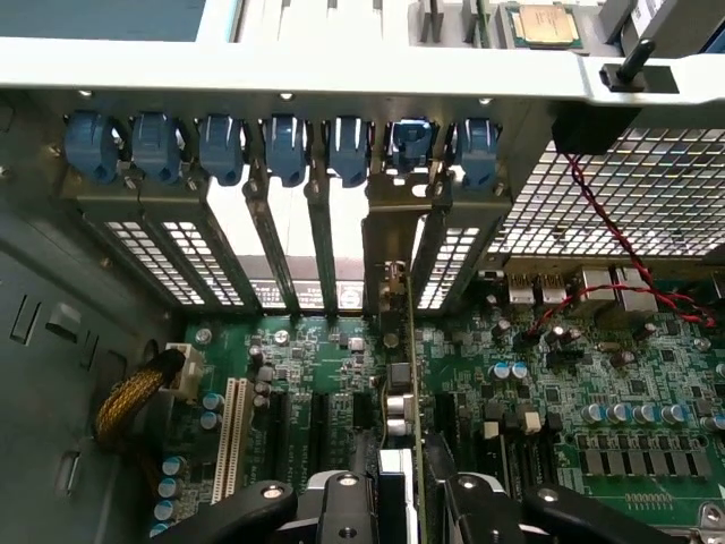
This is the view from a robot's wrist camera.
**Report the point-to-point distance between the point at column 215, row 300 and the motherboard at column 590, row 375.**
approximately 19.9cm

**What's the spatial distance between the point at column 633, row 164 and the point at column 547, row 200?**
approximately 3.2cm

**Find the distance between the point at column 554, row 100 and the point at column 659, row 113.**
approximately 3.2cm

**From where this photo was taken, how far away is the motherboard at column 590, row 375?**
approximately 23.4cm

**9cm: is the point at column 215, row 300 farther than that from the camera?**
yes

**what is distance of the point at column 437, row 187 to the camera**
approximately 14.9cm

